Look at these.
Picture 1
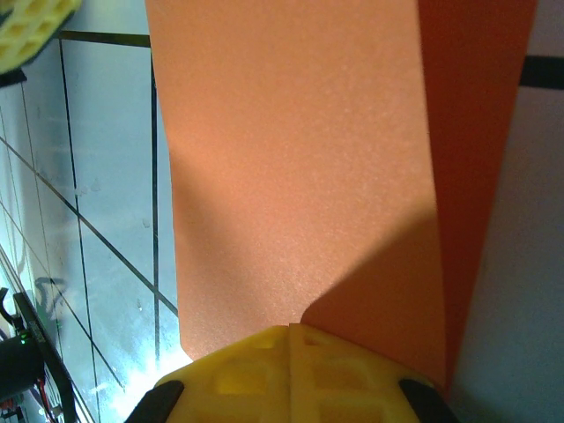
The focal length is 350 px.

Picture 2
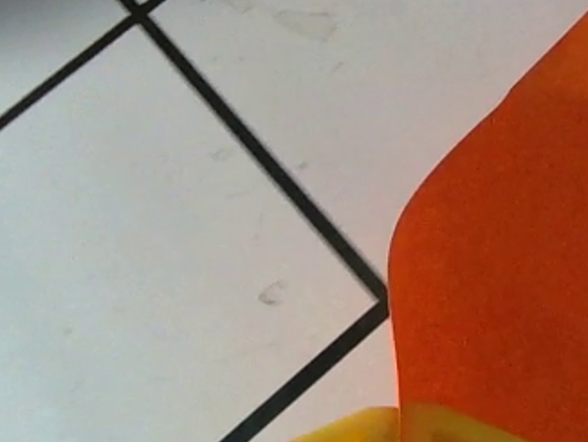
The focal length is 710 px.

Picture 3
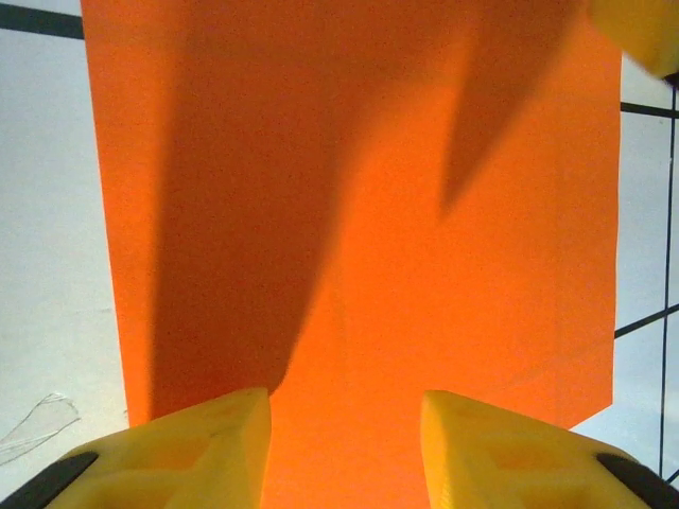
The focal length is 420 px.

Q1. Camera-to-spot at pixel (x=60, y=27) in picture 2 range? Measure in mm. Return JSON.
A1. {"estimate_mm": 191}

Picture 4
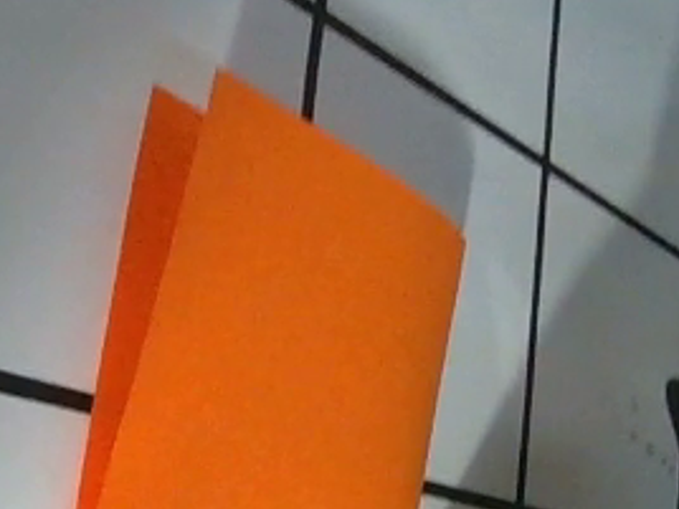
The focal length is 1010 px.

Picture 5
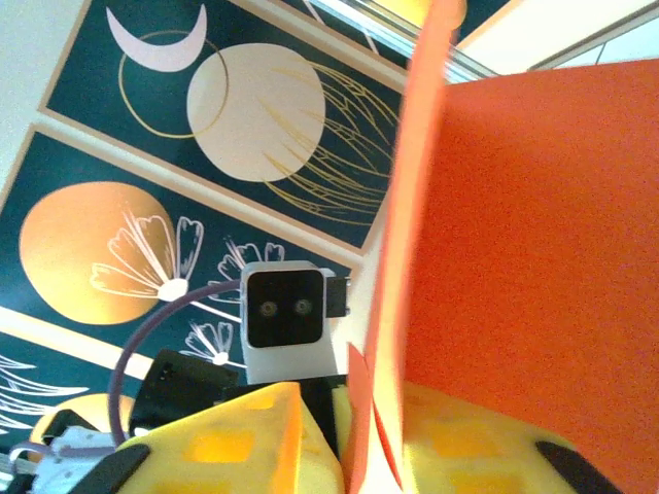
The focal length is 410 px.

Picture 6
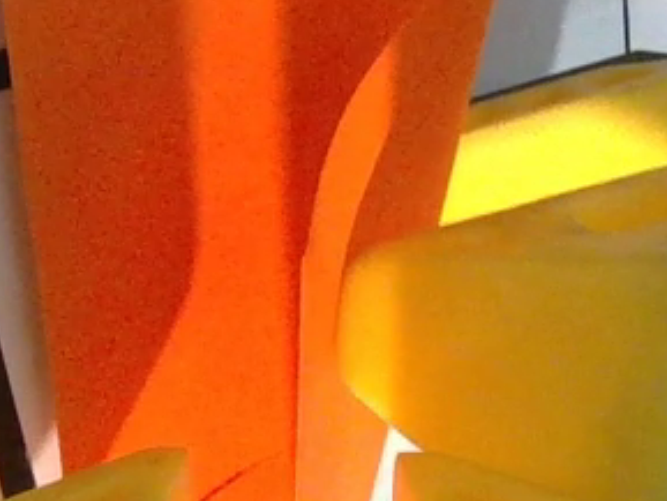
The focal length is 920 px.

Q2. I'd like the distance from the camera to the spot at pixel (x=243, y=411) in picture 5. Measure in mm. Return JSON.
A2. {"estimate_mm": 75}

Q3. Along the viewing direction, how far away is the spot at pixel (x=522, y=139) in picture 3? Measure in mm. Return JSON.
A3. {"estimate_mm": 142}

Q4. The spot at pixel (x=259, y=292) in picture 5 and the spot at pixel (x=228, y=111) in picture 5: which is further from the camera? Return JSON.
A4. {"estimate": "spot at pixel (x=228, y=111) in picture 5"}

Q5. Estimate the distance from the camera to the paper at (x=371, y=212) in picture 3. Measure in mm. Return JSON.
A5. {"estimate_mm": 110}

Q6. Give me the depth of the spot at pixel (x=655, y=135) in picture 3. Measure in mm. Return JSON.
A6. {"estimate_mm": 195}

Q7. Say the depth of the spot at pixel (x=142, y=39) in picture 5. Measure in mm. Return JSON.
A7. {"estimate_mm": 710}

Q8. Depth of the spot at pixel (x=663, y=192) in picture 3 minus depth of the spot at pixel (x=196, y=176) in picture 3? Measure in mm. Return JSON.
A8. {"estimate_mm": 120}

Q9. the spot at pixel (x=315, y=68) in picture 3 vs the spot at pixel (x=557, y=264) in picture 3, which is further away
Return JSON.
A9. {"estimate": "spot at pixel (x=557, y=264) in picture 3"}

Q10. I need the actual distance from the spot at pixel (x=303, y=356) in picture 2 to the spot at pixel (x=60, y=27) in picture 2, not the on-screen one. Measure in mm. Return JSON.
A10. {"estimate_mm": 109}

